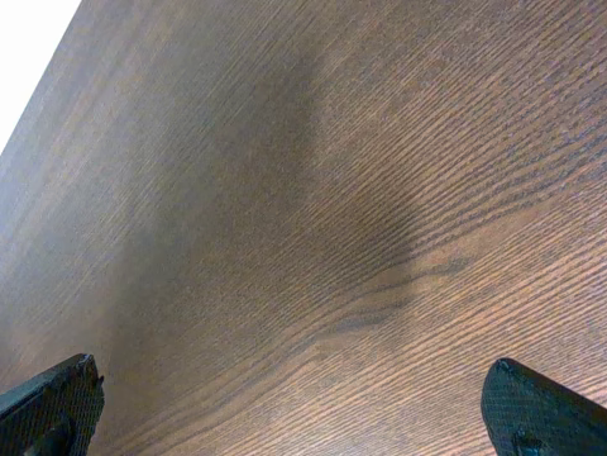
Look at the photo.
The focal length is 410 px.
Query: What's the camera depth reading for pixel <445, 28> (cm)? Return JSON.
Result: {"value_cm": 21.0}
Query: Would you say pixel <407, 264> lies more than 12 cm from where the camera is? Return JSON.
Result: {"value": true}
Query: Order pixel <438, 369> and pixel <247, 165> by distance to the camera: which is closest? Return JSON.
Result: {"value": "pixel <438, 369>"}
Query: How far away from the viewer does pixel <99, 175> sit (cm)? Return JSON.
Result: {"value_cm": 37.8}
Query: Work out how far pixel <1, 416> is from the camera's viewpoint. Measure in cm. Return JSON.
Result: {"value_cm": 6.3}
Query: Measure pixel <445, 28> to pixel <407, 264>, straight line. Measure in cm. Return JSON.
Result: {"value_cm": 12.2}
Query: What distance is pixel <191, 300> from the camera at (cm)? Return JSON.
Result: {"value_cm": 30.4}
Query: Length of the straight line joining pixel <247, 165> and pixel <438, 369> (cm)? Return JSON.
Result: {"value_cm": 17.1}
